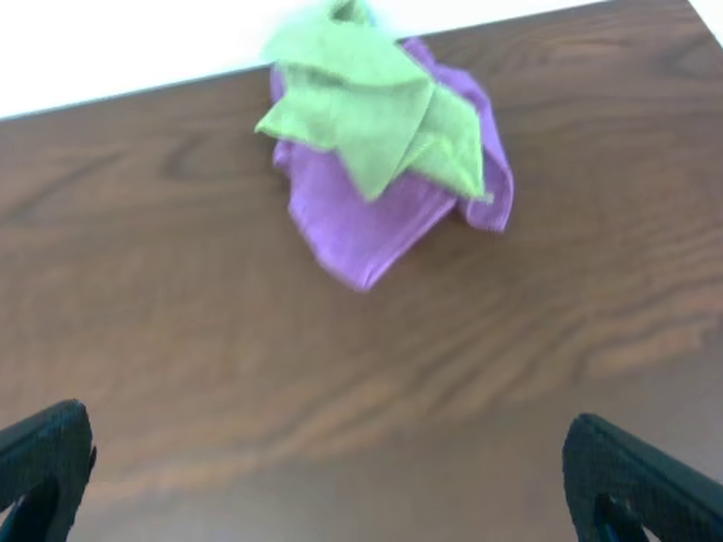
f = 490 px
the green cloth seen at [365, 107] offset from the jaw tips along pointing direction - 0.317 m
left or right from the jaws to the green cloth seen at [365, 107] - right
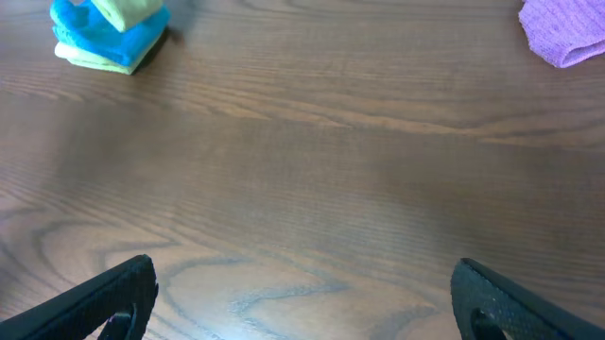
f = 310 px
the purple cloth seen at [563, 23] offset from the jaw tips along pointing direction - 0.311 m
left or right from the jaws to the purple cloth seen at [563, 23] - right
